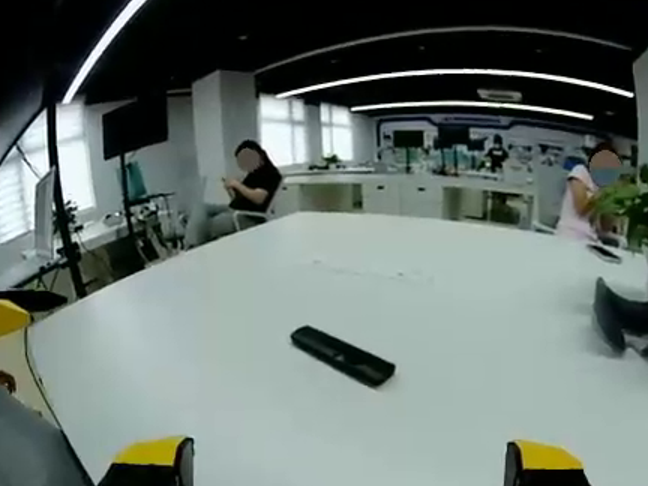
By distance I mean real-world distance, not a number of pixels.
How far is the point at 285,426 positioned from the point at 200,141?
3.769 meters

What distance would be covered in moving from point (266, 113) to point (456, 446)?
505.6cm

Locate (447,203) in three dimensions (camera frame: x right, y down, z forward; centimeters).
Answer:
(104.2, -36.0, 253.9)

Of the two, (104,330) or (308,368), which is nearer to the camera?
(308,368)

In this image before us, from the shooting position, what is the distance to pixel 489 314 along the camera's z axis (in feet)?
1.406

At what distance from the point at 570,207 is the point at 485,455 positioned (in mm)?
1622

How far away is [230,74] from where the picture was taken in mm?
3275

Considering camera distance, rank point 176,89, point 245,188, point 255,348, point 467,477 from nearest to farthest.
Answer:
point 467,477
point 255,348
point 245,188
point 176,89

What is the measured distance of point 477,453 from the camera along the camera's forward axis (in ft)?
0.666

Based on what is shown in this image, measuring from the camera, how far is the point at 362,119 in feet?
18.451

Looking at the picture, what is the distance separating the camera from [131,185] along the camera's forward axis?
1.626 metres

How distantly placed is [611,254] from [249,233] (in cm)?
118.3

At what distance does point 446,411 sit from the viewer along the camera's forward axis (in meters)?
0.261

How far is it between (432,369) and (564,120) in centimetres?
569.2

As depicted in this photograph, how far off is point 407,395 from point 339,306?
225 millimetres

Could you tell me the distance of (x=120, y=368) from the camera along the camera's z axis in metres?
0.358

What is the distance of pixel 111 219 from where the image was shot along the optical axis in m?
1.963

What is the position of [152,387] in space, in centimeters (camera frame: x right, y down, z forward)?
(-21.8, 17.1, 32.1)

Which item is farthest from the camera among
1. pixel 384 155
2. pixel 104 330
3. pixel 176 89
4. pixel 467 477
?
pixel 384 155

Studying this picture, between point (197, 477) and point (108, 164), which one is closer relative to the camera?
point (197, 477)

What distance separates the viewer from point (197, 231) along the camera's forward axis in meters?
2.054

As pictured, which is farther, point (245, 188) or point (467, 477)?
point (245, 188)

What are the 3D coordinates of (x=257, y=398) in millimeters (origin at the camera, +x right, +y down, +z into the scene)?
(-75, 165, 307)
